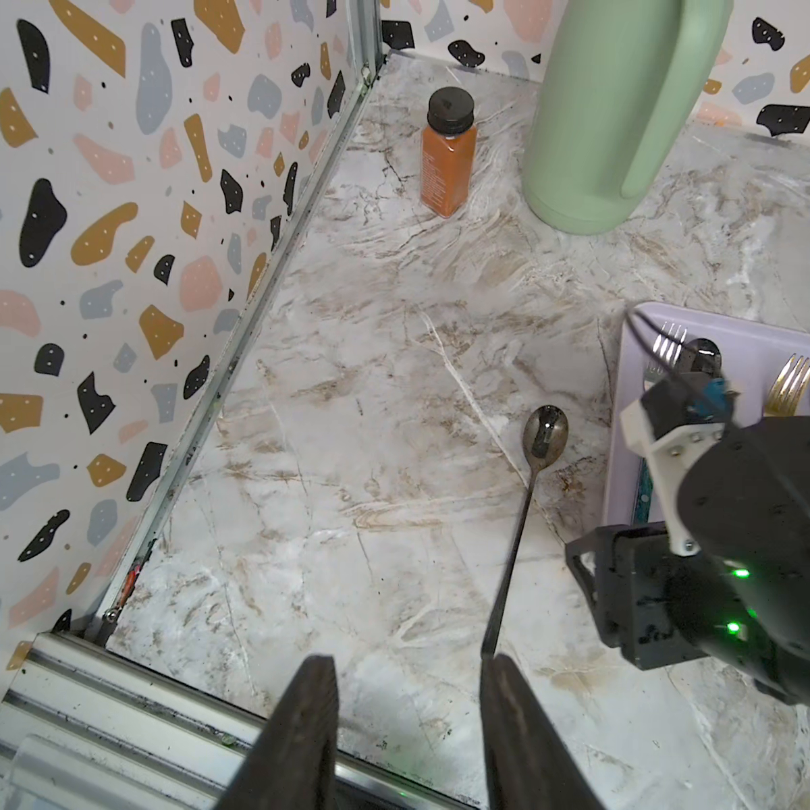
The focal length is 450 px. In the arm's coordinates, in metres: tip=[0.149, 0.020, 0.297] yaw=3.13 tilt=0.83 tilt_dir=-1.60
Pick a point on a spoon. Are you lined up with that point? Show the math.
Spoon: at (541, 433)
Spot straight below the gripper: (411, 618)
Error right in the image ~ 0.114 m
Error up in the image ~ 0.140 m
Image right, in the arm's axes = (cos(yaw), sin(yaw)) = (cos(3.13), sin(3.13)) = (-1.000, 0.012)
Image up, in the arm's axes = (-sin(yaw), cos(yaw)) = (-0.012, -1.000)
Move = error right * image right + error up * image up = 0.114 * (-1.000, 0.012) + 0.140 * (-0.012, -1.000) = (-0.116, -0.139) m
Goal = tip + move = (0.149, 0.020) + (-0.116, -0.139) = (0.033, -0.119) m
Length of the move = sqrt((-0.116)**2 + (-0.139)**2) = 0.181 m
Lined up (within 0.02 m)? 0.181 >= 0.02, so no
